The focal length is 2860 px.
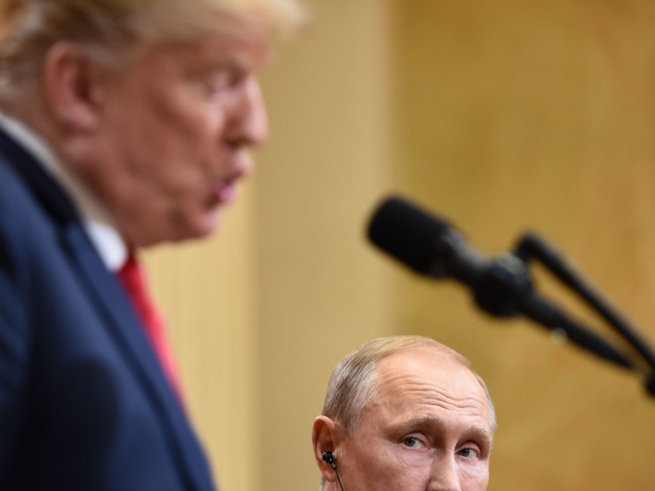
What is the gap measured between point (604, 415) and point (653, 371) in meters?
7.69

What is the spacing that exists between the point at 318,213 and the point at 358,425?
8419 mm

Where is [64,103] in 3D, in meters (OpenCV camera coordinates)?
(-0.25, -0.13, 2.67)

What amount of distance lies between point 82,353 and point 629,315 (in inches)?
411

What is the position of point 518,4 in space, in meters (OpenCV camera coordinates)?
(0.86, -1.09, 12.94)

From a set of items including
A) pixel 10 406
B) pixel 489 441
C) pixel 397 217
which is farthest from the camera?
pixel 397 217

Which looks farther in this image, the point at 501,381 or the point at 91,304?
the point at 501,381

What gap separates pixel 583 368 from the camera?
12504 millimetres

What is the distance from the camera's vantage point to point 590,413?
40.7ft

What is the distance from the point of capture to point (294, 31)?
2.77 m

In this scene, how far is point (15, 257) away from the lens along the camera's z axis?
2.42 metres

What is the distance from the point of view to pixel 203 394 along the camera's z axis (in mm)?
10019

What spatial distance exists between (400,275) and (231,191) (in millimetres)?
9325

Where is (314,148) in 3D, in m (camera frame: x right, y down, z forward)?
(-0.05, -0.41, 12.03)

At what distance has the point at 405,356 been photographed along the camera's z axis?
3.60 m

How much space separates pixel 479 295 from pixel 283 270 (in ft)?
23.2

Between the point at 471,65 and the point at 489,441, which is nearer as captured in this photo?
the point at 489,441

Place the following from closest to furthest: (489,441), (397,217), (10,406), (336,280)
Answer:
(10,406) → (489,441) → (397,217) → (336,280)

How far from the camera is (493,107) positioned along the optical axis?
1279 cm

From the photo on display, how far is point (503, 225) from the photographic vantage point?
12.6m

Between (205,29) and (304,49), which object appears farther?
(304,49)

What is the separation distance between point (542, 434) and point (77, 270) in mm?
9824

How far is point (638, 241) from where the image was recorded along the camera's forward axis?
1284 centimetres
